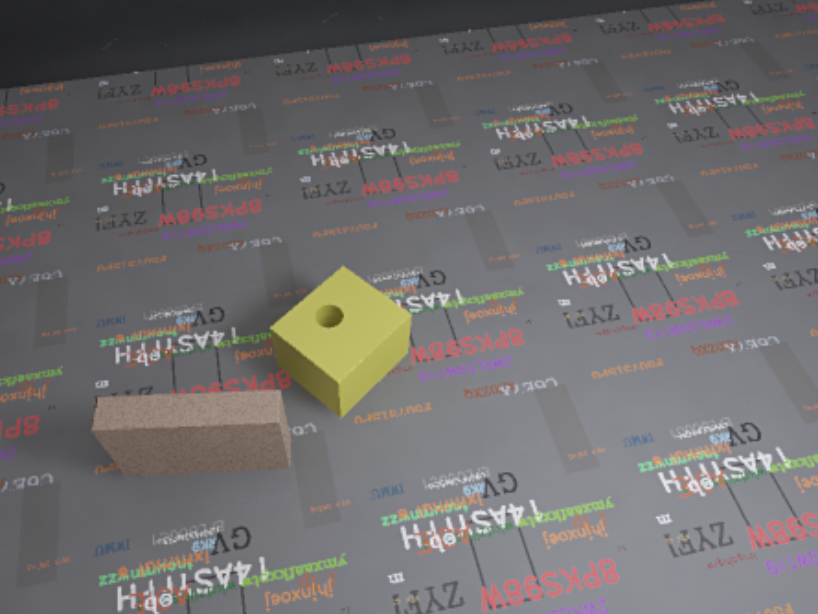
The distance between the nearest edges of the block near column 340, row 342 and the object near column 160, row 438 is 4cm.
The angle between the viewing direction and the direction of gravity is 36 degrees.
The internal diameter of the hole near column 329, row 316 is 2cm.
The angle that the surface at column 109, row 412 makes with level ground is 0 degrees.
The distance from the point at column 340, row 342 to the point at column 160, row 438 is 15cm.
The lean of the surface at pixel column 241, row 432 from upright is 1 degree.
